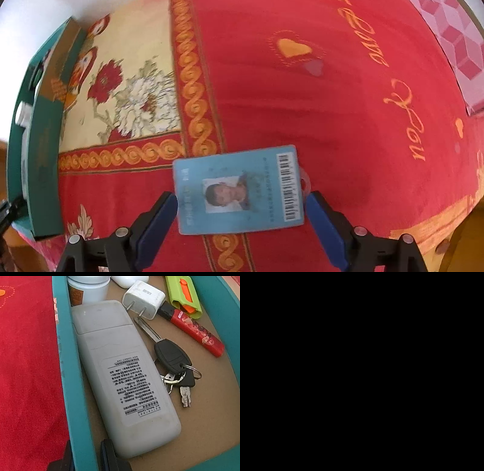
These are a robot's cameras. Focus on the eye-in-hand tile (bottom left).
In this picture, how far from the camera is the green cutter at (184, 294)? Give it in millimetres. Approx. 202 millimetres
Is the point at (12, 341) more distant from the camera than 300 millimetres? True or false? False
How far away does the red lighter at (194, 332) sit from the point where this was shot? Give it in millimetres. Approx. 195 millimetres
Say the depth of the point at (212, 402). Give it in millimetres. Approx. 175 millimetres
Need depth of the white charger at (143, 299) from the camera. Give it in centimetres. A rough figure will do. Approx. 18 centimetres
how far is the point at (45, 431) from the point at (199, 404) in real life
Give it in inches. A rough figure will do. Approx. 6 inches
